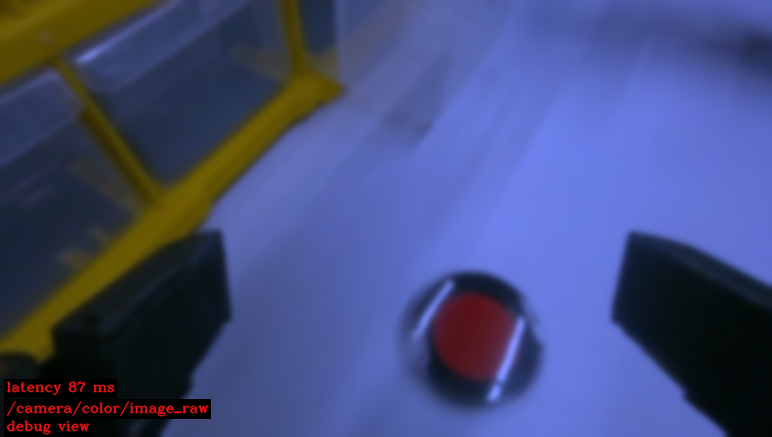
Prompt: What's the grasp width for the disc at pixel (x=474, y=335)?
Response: 61 millimetres.

